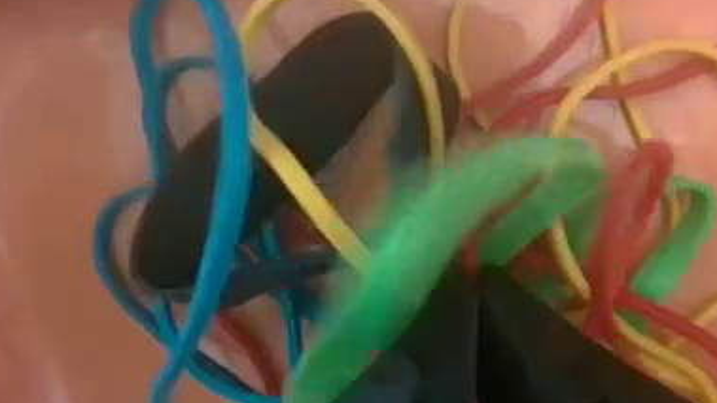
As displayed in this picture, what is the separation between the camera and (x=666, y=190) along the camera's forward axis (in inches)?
4.22

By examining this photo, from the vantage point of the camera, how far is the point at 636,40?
10.6cm

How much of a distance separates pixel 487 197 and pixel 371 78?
29 mm

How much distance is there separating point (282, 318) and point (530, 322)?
51 millimetres

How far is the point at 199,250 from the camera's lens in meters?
0.10

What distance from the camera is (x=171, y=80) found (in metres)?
0.11

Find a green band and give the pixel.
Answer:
(439,235)

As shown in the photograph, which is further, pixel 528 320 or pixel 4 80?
pixel 4 80

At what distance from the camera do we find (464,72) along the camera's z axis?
0.357 feet

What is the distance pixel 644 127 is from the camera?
107 mm

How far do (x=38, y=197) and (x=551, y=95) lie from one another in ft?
0.32

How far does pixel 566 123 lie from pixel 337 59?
0.04 m

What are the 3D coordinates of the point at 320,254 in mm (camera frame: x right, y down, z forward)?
(-6, 9, 106)

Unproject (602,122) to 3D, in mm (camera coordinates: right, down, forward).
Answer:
(44, -14, 108)

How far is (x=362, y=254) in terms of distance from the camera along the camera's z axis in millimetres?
91

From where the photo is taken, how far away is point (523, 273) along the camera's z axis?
0.349 feet

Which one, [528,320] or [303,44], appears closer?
[528,320]
